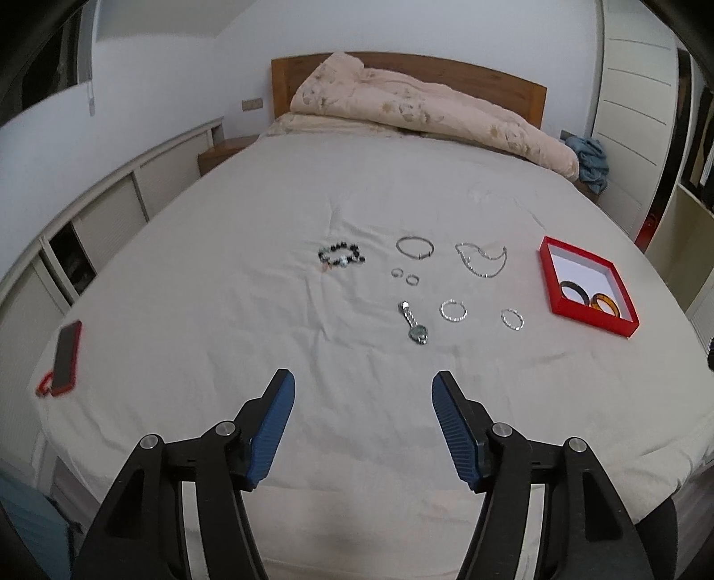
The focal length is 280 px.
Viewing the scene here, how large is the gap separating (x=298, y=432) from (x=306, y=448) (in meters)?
0.02

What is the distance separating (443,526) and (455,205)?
0.66m

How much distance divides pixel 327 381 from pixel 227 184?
75.9cm

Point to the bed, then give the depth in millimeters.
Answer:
(268,223), 549 millimeters

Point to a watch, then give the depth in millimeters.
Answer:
[414, 325], 363 millimeters

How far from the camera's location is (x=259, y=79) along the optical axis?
132.4cm

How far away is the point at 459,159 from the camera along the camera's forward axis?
967 mm

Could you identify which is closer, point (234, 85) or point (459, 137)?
point (459, 137)

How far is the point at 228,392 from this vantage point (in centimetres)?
28.4

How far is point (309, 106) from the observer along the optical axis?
1.17 m

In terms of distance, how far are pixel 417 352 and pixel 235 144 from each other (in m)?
1.87

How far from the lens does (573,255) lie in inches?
18.69

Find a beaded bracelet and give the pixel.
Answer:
[342,258]

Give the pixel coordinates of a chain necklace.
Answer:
(482,261)

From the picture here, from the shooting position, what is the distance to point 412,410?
0.28 m

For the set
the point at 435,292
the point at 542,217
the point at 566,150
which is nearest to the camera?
the point at 435,292

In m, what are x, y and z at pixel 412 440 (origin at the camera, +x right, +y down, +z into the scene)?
(0.050, 0.140, 0.255)

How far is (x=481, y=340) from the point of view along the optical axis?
346 millimetres

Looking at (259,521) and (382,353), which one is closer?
(259,521)

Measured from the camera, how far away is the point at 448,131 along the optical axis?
3.749 feet

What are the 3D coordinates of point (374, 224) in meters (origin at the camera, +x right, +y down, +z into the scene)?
(0.023, -0.162, 0.544)
